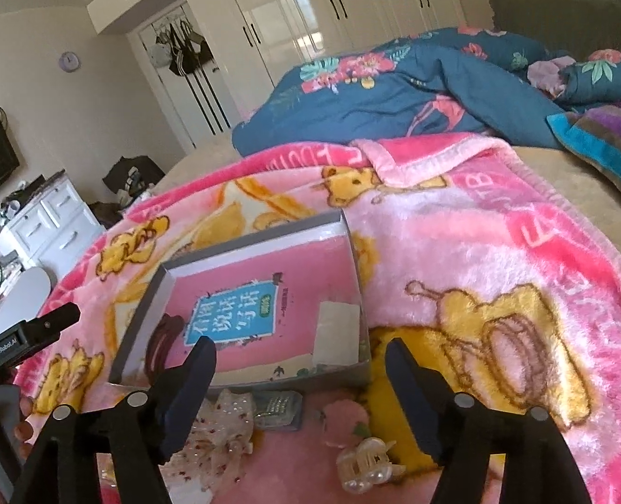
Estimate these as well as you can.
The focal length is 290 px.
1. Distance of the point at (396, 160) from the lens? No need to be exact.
460mm
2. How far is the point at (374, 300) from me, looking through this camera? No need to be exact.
290mm
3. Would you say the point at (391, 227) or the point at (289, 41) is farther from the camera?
the point at (289, 41)
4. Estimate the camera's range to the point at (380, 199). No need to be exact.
406mm
